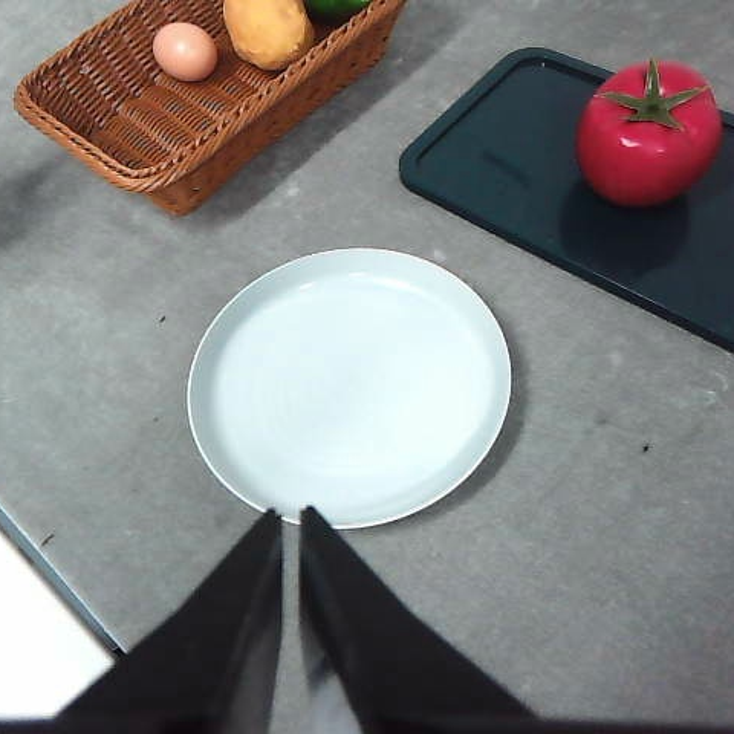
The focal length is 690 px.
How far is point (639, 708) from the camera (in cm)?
29.8
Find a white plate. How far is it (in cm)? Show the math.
Pixel: (347, 386)
Edges: (188, 388), (509, 388)
Apparent size = 509 - 188 = 321 px
Actual size ≈ 18.4 cm
Depth = focal length · actual size / apparent size = 690 · 18.4 / 321 = 39.6 cm
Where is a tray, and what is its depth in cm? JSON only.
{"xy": [494, 159], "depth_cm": 47.5}
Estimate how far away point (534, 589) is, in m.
0.331
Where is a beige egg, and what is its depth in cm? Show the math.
Pixel: (185, 52)
Edges: (153, 51), (216, 51)
Apparent size = 216 - 153 = 63 px
Actual size ≈ 5.1 cm
Depth = focal length · actual size / apparent size = 690 · 5.1 / 63 = 55.9 cm
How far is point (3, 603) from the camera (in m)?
0.384
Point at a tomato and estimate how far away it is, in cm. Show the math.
Pixel: (650, 121)
Edges: (601, 86), (694, 179)
Apparent size = √((694 - 601)² + (179 - 86)²) = 132 px
Actual size ≈ 7.5 cm
Depth = focal length · actual size / apparent size = 690 · 7.5 / 132 = 39.2 cm
